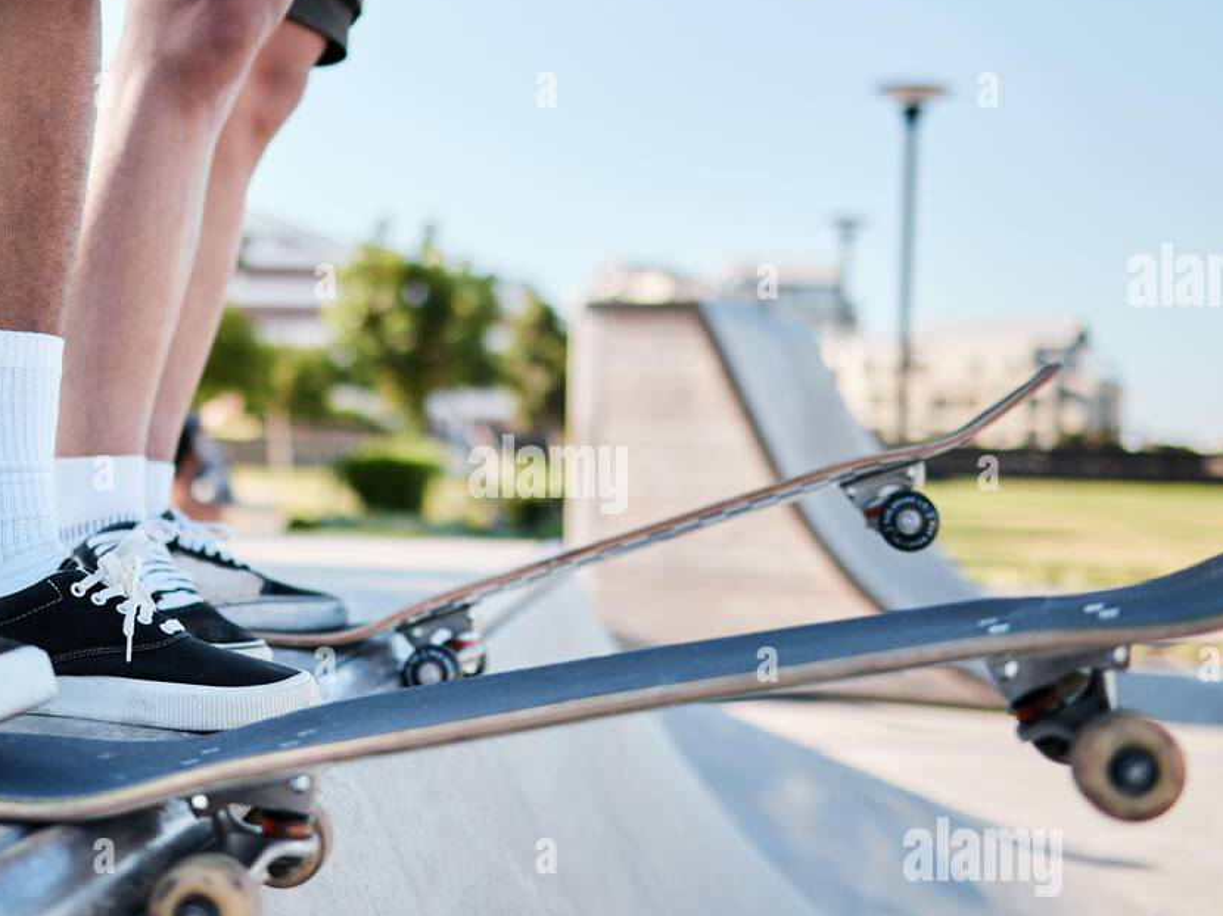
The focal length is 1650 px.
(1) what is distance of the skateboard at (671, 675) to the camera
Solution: Approx. 79.2 cm.
